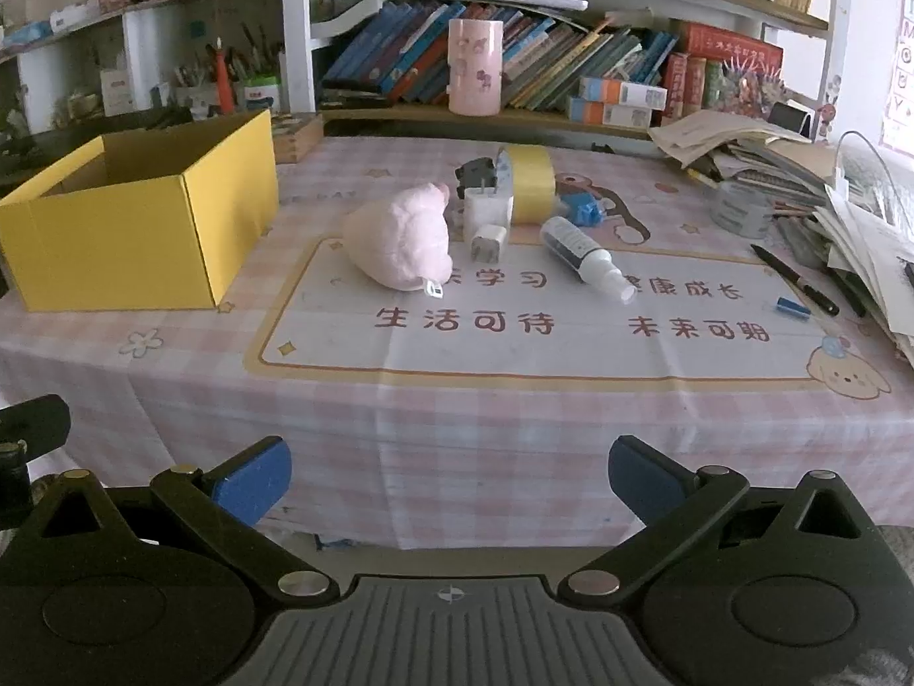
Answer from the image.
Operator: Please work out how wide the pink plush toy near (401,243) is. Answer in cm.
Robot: approx. 8.6 cm
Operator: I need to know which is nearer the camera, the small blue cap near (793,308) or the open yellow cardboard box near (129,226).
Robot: the open yellow cardboard box
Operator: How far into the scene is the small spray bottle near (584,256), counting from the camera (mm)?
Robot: approx. 398 mm
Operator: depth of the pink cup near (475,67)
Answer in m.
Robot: approx. 0.693 m
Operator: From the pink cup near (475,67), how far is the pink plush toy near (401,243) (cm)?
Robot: approx. 48.6 cm
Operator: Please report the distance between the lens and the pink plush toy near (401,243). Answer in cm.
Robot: approx. 35.3 cm
